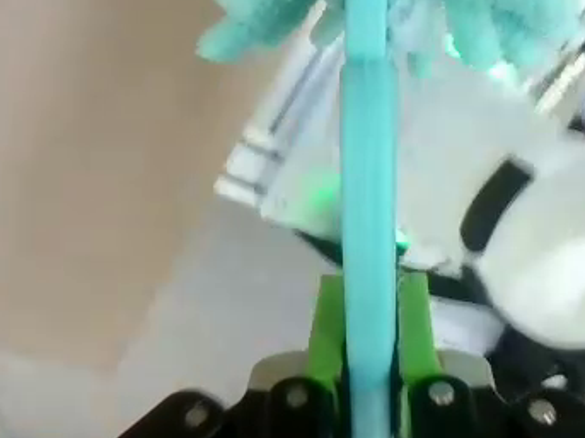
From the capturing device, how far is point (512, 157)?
0.324 meters

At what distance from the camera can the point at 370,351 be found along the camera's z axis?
0.120 metres

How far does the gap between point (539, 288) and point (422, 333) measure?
0.616 ft

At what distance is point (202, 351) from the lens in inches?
56.90

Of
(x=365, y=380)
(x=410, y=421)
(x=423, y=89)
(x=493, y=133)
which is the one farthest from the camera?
(x=423, y=89)

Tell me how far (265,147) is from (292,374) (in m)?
0.374

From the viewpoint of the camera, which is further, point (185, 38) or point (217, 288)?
point (217, 288)

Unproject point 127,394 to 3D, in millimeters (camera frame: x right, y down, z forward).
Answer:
(-418, 441, 1478)

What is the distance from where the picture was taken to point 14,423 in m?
1.437

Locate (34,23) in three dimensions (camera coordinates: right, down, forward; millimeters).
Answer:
(-115, -83, 247)

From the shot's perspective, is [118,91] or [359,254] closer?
[359,254]

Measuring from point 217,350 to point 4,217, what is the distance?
47.66 inches

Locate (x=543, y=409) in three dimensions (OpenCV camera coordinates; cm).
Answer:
(4.3, 3.4, 9.9)

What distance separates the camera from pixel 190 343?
4.664ft

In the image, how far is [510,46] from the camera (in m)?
0.111

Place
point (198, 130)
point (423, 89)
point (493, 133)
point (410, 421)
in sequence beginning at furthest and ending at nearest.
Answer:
point (423, 89), point (493, 133), point (198, 130), point (410, 421)

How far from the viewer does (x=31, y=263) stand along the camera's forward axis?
0.303 metres

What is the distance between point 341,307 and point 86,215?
0.200 metres

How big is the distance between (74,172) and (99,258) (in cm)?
5.0

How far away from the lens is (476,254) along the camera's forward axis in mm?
329

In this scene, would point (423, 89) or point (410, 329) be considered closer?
point (410, 329)

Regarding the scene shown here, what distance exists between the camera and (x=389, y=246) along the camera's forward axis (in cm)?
11.5

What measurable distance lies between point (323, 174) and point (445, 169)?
0.141m
